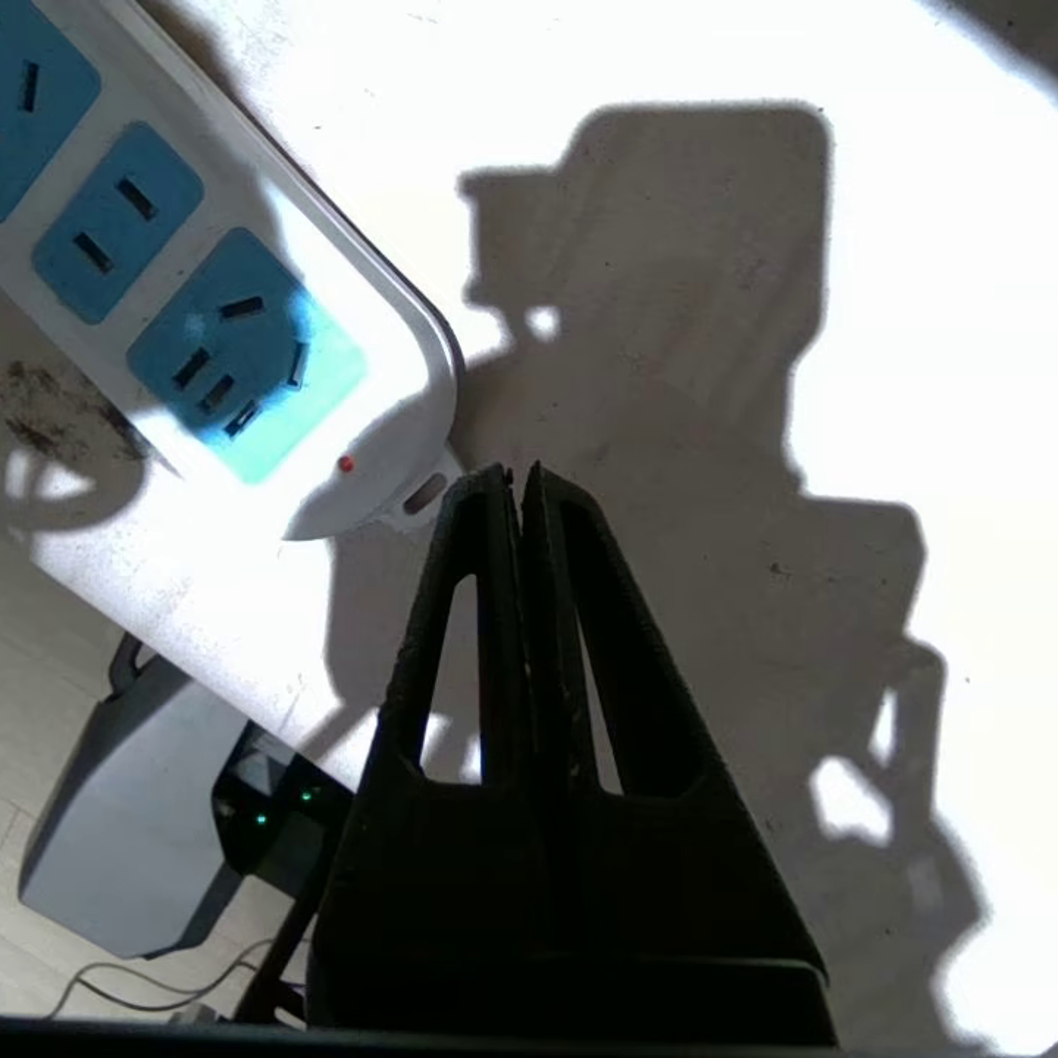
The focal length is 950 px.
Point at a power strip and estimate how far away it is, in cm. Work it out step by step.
Position in the image: (34, 108)
Endpoints: (25, 310), (235, 107)
Size in the image = √((235 - 25)² + (310 - 107)²) = 292 px
Actual size ≈ 6.0 cm
Depth = focal length × actual size / size in the image = 950 × 6.0 / 292 = 19.5 cm
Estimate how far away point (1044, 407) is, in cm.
17.0
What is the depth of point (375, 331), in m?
0.186
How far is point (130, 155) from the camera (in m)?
0.184
